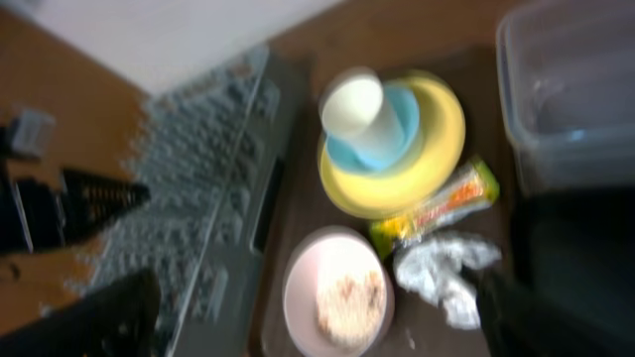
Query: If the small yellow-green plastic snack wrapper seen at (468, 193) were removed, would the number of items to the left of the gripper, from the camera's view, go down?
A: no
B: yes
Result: A
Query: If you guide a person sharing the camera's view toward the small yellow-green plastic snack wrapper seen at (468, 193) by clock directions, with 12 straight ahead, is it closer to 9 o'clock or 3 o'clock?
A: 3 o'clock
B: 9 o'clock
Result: A
